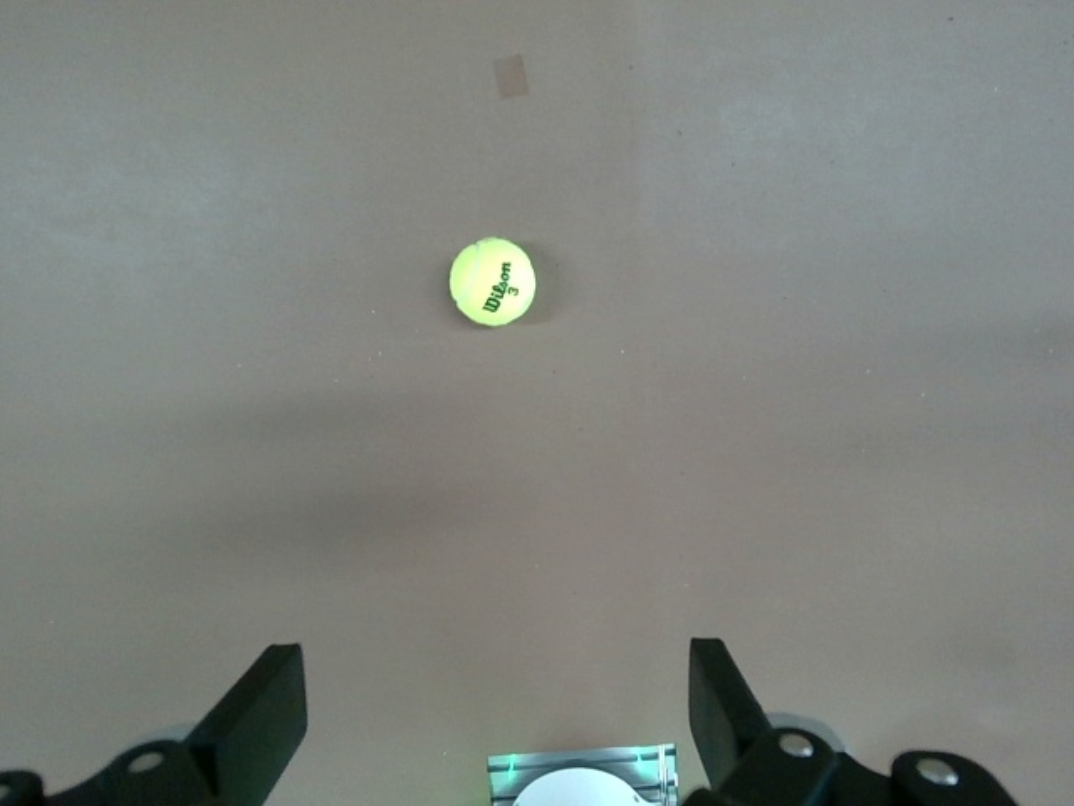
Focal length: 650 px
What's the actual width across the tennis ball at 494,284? Roughly 6.5cm.
